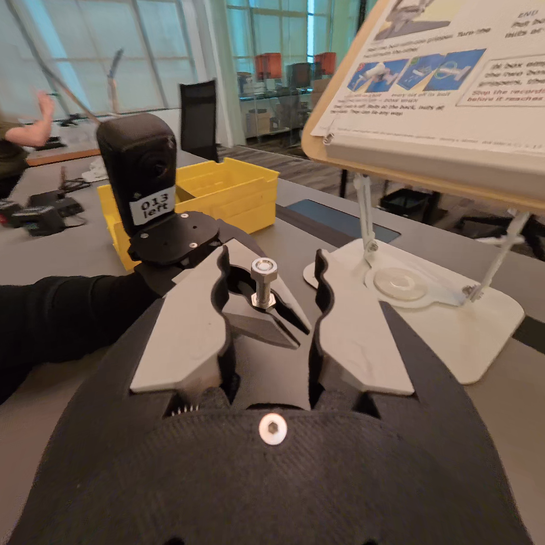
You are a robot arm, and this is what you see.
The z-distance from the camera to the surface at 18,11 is 115 inches.
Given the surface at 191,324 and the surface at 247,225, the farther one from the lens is the surface at 247,225.
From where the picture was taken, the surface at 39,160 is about 51 inches away.
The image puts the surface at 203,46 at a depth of 156 inches.
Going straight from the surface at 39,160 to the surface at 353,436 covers 77 inches.
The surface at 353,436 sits 2 inches from the camera.
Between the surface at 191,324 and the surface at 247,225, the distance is 15 inches.
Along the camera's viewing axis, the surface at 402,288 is 12 inches out.
